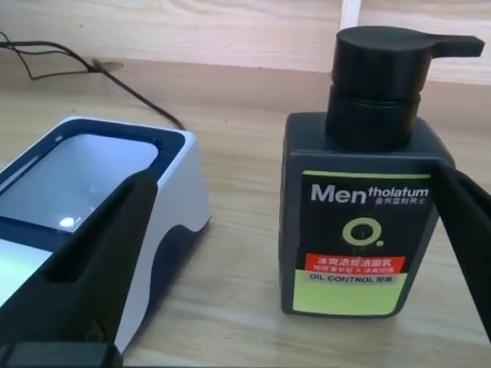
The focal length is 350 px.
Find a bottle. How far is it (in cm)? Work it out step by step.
Pixel: (364, 150)
Endpoints: (283, 151), (428, 186)
Apparent size = √((428 − 283)² + (186 − 151)²) = 149 px
True size ≈ 5.4 cm
Depth = focal length × true size ÷ apparent size = 350 × 5.4 ÷ 149 = 12.7 cm
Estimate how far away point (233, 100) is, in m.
0.408
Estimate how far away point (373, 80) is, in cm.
11.0
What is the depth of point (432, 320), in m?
0.184
